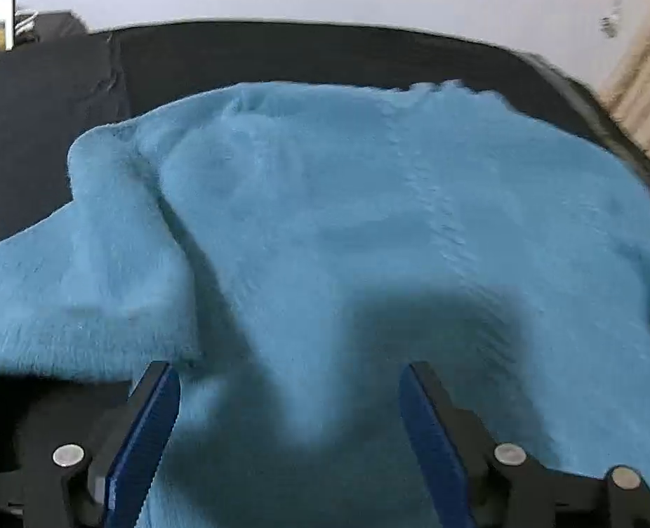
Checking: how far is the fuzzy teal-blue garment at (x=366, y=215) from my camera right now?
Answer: It's 20.1 cm away.
